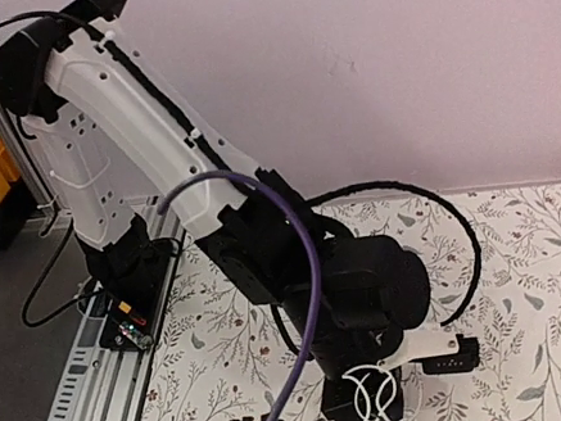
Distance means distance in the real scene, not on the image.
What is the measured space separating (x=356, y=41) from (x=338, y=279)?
40.0 centimetres

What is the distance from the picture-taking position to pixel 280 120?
2.177 ft

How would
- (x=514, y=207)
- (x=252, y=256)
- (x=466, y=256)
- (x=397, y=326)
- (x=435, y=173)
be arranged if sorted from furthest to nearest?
1. (x=435, y=173)
2. (x=514, y=207)
3. (x=466, y=256)
4. (x=252, y=256)
5. (x=397, y=326)

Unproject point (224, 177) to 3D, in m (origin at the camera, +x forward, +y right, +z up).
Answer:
(0.310, -0.040, 0.023)

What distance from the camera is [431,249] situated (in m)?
0.589

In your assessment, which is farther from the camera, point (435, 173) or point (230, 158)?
point (435, 173)

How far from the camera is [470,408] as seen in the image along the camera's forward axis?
1.357 ft

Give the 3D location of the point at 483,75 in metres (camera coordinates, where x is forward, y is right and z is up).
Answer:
(0.591, 0.307, 0.202)

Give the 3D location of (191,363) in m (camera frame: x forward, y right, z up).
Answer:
(0.516, -0.109, -0.192)

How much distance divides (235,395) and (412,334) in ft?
0.755

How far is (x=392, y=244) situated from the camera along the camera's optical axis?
297 millimetres

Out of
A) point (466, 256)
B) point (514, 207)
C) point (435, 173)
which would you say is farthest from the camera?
point (435, 173)

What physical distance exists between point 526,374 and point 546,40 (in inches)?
18.38

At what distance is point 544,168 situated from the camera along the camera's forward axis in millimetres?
696

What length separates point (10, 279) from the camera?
26.54 inches

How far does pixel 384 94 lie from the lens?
0.625 meters

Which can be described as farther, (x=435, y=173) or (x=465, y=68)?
(x=435, y=173)

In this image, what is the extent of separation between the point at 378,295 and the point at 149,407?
342mm

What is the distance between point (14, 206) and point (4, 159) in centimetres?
9.6

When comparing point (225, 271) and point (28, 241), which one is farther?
point (28, 241)

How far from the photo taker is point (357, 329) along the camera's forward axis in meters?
0.308

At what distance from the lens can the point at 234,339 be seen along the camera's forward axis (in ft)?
1.756

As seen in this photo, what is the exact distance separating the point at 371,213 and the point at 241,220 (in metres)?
0.388
